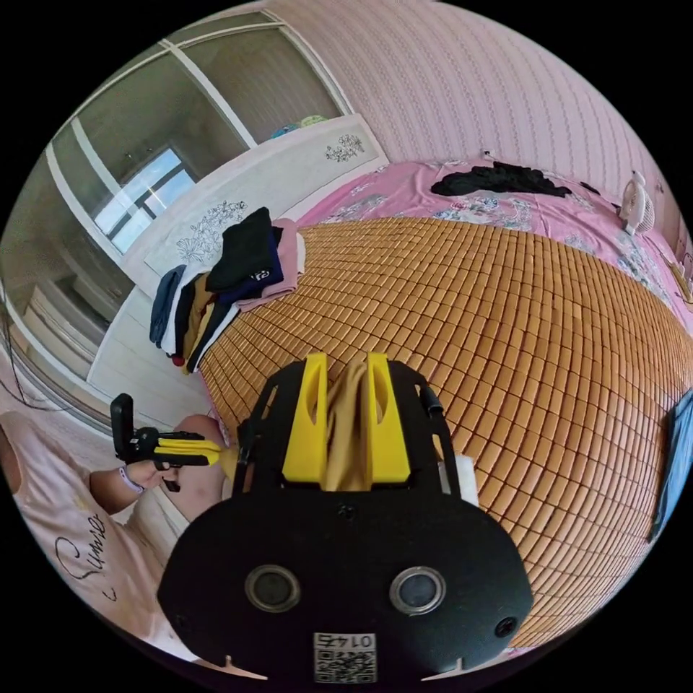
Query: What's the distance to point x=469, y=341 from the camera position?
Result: 0.32 m
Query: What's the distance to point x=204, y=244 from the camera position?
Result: 0.80 m
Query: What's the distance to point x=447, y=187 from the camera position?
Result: 0.64 m
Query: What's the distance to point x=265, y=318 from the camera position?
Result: 0.62 m
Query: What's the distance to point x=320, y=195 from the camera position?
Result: 1.08 m
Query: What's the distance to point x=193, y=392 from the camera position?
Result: 1.19 m
